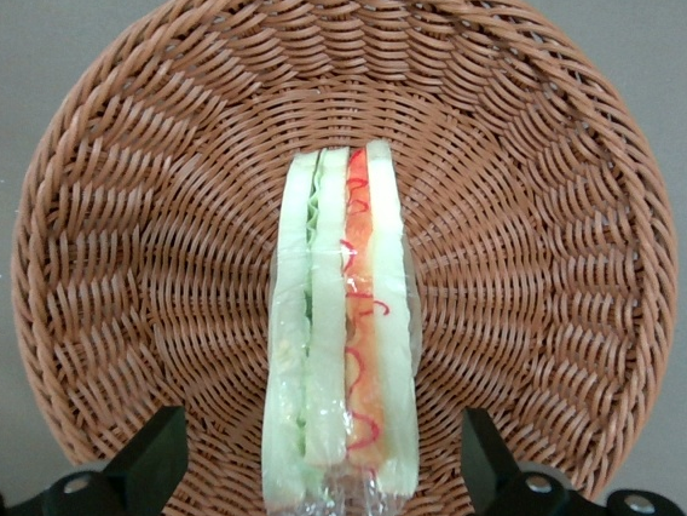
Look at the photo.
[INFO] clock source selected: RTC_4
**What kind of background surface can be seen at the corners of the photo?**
A plain gray surface is visible at the corners.

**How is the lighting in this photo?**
Fairly even, slightly dim

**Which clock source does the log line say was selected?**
The log line says the selected clock source was RTC_4.

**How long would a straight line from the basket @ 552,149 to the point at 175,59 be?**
6.8 in

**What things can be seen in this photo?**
A round wicker basket, a plastic-wrapped sandwich and two dark gripper fingers are in view.

